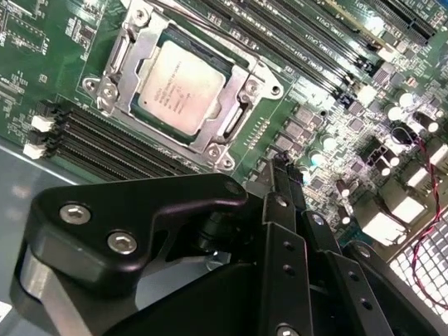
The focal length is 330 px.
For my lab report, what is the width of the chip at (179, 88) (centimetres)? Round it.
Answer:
Around 4 centimetres
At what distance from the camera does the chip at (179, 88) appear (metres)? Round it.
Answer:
Around 0.19 metres
